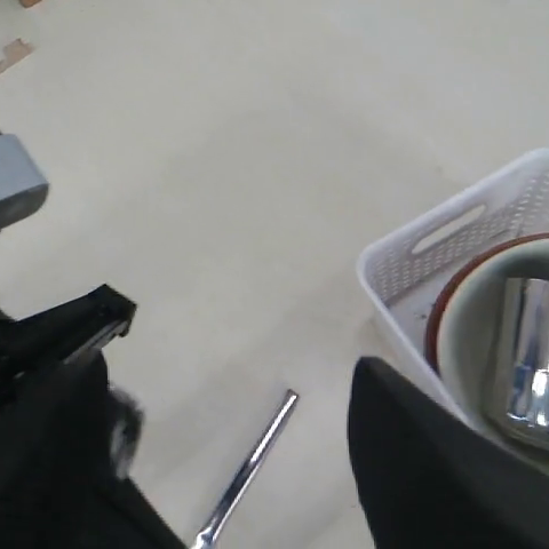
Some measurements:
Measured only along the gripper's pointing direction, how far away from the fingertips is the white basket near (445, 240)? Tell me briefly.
I'd say 24.5 centimetres.
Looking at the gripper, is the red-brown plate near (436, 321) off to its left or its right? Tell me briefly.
Right, no doubt.
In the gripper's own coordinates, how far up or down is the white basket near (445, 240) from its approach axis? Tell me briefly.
Move 4.9 centimetres down.
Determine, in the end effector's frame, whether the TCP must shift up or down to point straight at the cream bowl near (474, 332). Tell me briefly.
Move the gripper down.
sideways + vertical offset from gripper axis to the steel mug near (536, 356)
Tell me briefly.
Go 16.3 centimetres right and 7.7 centimetres down.
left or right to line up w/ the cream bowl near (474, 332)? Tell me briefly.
Looks like right.
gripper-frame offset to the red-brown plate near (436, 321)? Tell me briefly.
You'd move 13.8 centimetres right, 9.1 centimetres down and 21.4 centimetres forward.
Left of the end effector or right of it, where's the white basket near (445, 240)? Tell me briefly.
Looks like right.
